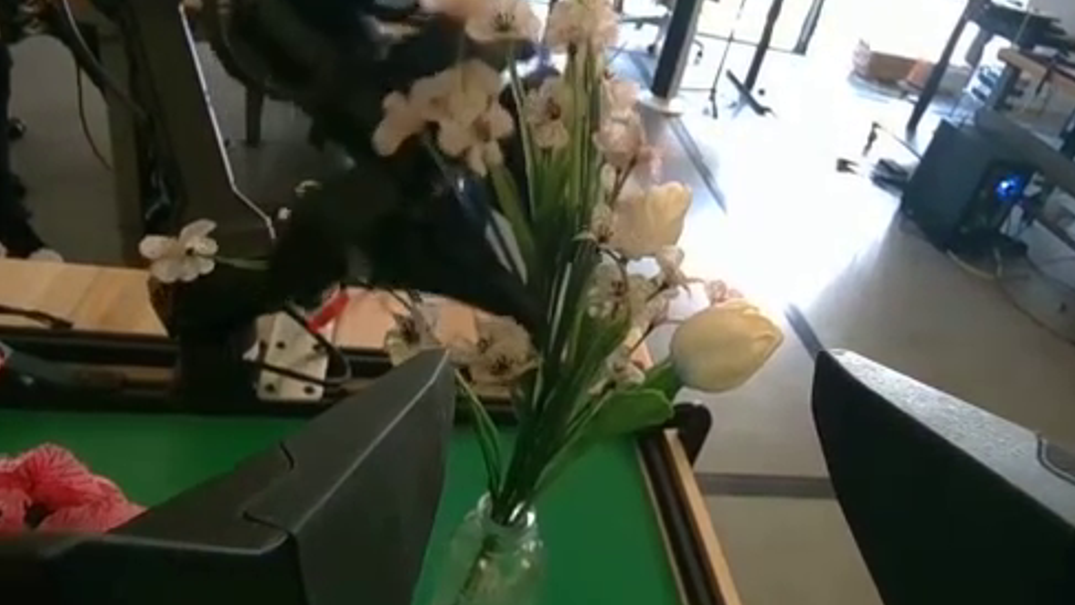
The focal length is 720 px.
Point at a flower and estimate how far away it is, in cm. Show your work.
Location: (727, 338)
Opposite edges: (684, 382), (758, 309)
Size in the image = sqrt((758 - 684)^2 + (382 - 309)^2) = 104 px
Physical size ≈ 4.1 cm
Depth = focal length * physical size / size in the image = 720 * 4.1 / 104 = 28.4 cm
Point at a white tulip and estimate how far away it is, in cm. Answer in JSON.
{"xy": [647, 219], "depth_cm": 33.9}
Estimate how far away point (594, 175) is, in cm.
31.4
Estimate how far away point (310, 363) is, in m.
0.606
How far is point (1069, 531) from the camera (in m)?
0.061
